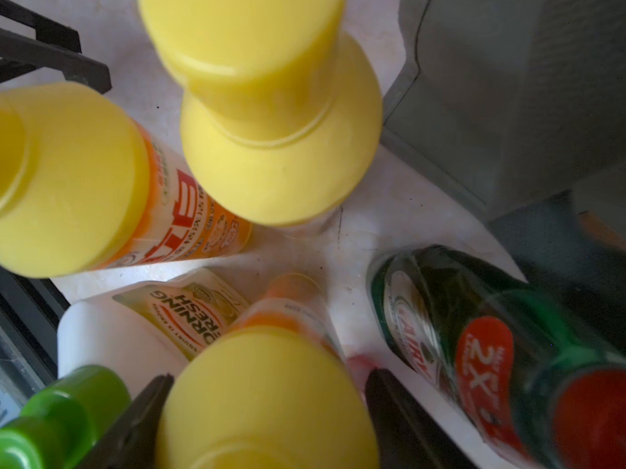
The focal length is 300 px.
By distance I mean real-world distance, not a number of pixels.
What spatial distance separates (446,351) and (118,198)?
0.426 feet

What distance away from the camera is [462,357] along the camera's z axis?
12.2cm

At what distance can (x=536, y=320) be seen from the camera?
110mm

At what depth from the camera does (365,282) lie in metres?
0.273

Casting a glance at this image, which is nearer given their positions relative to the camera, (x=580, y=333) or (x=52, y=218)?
(x=52, y=218)

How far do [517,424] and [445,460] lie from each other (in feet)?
0.157

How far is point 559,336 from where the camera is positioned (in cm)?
10.3

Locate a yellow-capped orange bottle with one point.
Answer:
[267, 436]

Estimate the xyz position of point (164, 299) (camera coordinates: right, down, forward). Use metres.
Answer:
(-0.082, 0.033, 0.159)

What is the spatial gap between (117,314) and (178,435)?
0.085 meters

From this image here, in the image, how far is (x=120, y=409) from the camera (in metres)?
0.096

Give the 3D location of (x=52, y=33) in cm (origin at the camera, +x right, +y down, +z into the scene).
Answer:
(-19.9, -14.3, 19.9)

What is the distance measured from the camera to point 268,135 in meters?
0.058

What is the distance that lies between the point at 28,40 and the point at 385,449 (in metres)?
0.231

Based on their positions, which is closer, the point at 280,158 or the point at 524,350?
the point at 280,158

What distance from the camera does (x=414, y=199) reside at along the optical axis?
277mm

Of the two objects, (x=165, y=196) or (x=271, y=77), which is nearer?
(x=271, y=77)

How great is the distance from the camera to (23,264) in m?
0.069
